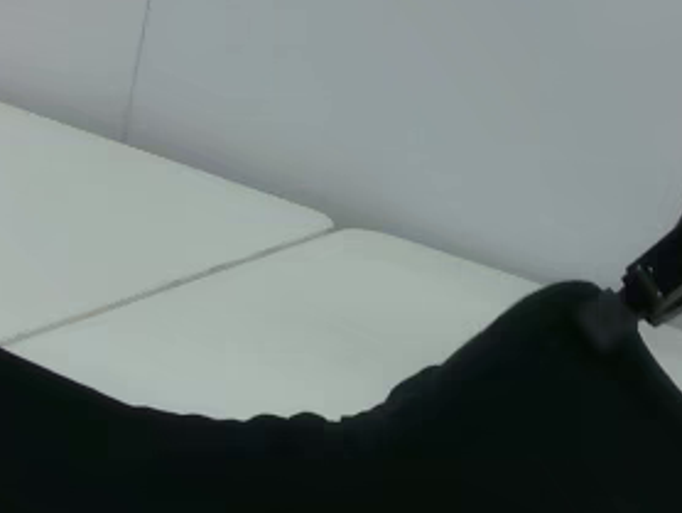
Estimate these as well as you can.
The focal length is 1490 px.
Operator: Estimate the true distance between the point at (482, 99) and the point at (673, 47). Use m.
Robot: Somewhere around 0.106 metres.
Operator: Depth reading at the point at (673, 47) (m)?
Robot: About 0.809 metres.
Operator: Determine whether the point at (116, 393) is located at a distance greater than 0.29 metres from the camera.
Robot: yes
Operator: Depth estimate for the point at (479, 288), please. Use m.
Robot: Depth: 0.824 metres.
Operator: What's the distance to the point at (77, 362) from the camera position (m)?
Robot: Approximately 0.596 metres.
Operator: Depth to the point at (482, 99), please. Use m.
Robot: Depth: 0.851 metres.
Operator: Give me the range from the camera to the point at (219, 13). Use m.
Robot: I'd estimate 0.895 metres.
